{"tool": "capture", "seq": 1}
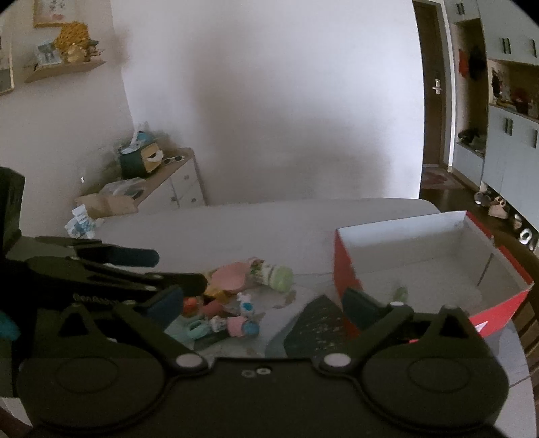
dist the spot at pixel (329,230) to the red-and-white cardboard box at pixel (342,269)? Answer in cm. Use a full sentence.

The actual distance between the spot at pixel (329,230) and the red-and-white cardboard box at pixel (342,269) is close to 21.4 cm.

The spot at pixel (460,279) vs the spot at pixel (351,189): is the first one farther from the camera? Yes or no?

no

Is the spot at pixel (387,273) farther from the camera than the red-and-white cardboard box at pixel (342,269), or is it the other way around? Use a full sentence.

Measured from the camera, the farther of the spot at pixel (387,273) and the red-and-white cardboard box at pixel (342,269) is the spot at pixel (387,273).

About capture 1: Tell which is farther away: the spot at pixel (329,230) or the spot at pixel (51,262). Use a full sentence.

Of the pair the spot at pixel (329,230) and the spot at pixel (51,262), the one farther out is the spot at pixel (329,230).

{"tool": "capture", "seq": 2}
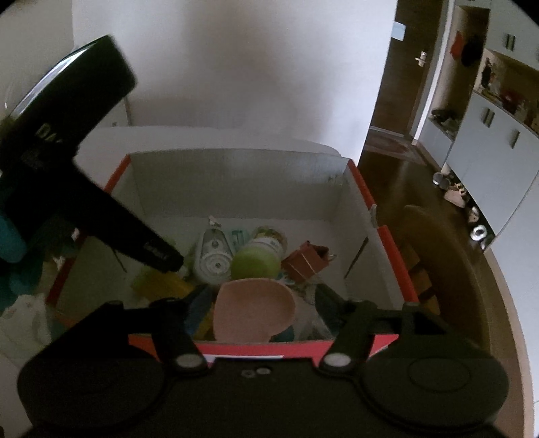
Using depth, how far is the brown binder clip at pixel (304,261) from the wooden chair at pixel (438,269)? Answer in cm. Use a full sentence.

The segment joining the brown binder clip at pixel (304,261) and the wooden chair at pixel (438,269) has a length of 23.8 cm.

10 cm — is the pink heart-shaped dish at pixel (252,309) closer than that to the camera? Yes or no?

no

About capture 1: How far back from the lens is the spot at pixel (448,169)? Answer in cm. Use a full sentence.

By my estimate, the spot at pixel (448,169) is 238.5 cm from the camera.

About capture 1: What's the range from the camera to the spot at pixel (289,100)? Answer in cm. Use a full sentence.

Relative to the camera, the spot at pixel (289,100) sits at a depth of 111.8 cm.

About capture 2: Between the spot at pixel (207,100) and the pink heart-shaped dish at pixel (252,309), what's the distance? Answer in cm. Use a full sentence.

Taking depth into account, the spot at pixel (207,100) and the pink heart-shaped dish at pixel (252,309) are 116.9 cm apart.

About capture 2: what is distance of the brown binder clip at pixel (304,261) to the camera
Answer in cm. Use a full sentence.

The distance between the lens and the brown binder clip at pixel (304,261) is 25.0 cm.

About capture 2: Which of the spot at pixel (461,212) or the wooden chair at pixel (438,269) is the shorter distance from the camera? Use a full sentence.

Checking the spot at pixel (461,212) against the wooden chair at pixel (438,269), the one with less depth is the wooden chair at pixel (438,269).

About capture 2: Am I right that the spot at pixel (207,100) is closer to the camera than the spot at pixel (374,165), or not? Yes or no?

yes

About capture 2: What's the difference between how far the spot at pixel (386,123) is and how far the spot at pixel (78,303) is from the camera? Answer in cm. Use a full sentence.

Taking the spot at pixel (78,303) as the reference, the spot at pixel (386,123) is farther away by 229.7 cm.

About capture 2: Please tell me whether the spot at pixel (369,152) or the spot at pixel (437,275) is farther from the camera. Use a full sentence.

From the camera's viewpoint, the farther of the spot at pixel (369,152) and the spot at pixel (437,275) is the spot at pixel (369,152).

